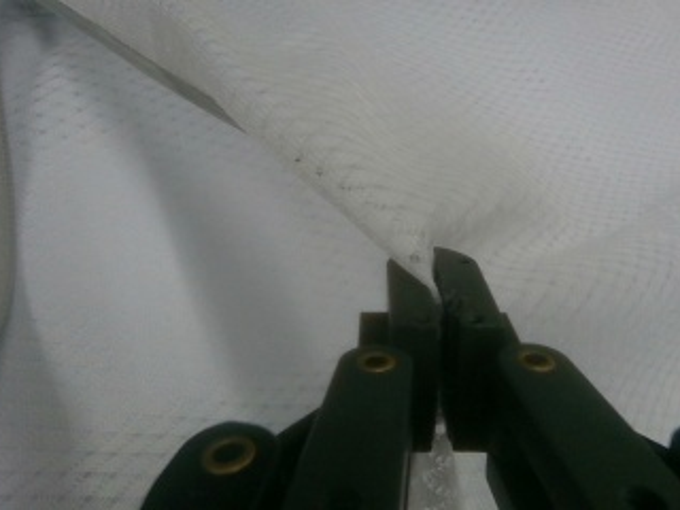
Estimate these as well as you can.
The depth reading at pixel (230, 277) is 17.4 centimeters.
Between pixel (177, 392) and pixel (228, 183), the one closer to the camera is pixel (177, 392).
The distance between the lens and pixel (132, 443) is 15.1 centimeters.
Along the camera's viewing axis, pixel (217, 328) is 16.8 centimeters out.
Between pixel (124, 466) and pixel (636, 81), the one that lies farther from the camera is pixel (636, 81).
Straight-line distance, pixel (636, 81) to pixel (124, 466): 31.3 centimeters.
